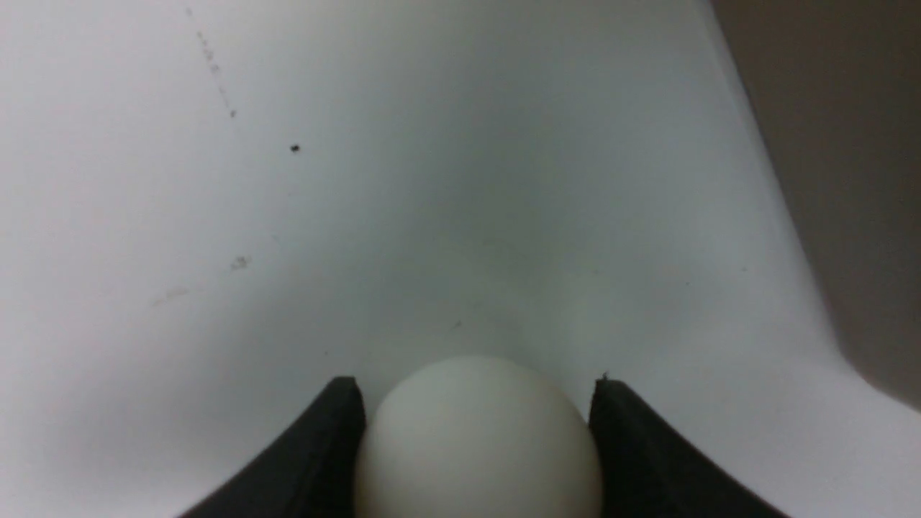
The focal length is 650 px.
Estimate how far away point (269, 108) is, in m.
0.13
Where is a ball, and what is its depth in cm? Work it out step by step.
Pixel: (478, 450)
Opposite edges: (363, 437), (592, 437)
Span in pixels = 592 - 363 = 229 px
Real span ≈ 3.6 cm
Depth = focal length · real span / span in pixels = 650 · 3.6 / 229 = 10.2 cm
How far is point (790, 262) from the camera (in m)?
0.14
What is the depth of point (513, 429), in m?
0.10
